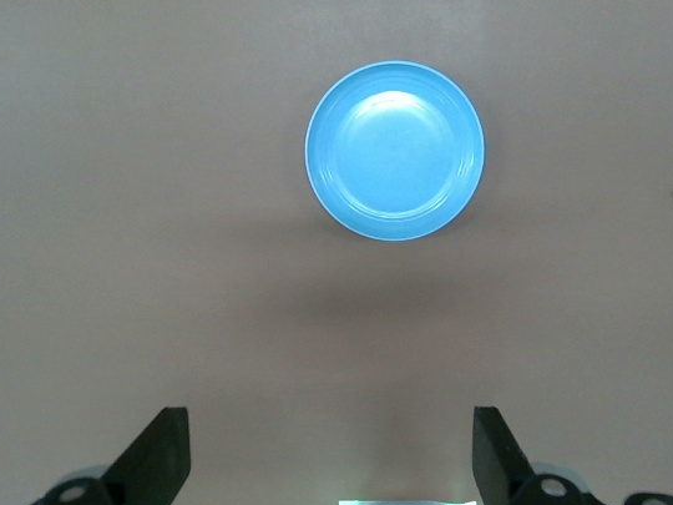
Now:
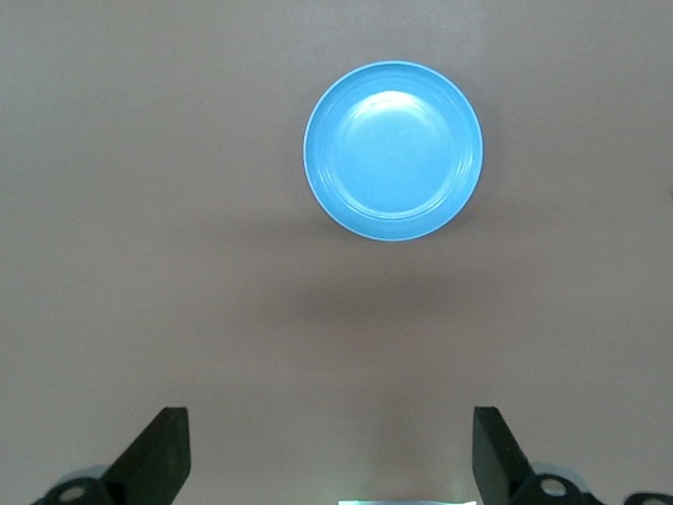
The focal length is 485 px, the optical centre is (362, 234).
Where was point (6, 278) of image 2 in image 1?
[8, 277]
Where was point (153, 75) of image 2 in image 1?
[155, 74]
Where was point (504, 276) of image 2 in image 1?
[505, 276]
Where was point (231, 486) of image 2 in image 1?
[231, 486]
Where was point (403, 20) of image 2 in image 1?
[405, 20]
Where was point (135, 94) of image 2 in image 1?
[137, 93]
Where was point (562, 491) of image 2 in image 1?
on the gripper
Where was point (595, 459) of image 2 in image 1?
[595, 459]
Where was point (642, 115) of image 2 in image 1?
[643, 116]
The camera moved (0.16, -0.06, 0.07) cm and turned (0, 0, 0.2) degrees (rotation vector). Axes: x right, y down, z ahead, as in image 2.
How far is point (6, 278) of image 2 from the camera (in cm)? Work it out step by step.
Match in image 1: (8, 277)
Lens distortion: small
Without the rotation = (8, 277) rotated by (0, 0, -0.2) degrees = (8, 278)
Shift in x = 8 - 6 = 2 px, too small to triangulate
Estimated depth ≈ 61.5 cm
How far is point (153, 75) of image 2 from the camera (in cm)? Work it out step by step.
Match in image 1: (155, 74)
Lens distortion: small
Without the rotation = (155, 74) rotated by (0, 0, -0.2) degrees = (154, 75)
Shift in x = 154 - 153 = 1 px, too small to triangulate
Estimated depth ≈ 54.5 cm
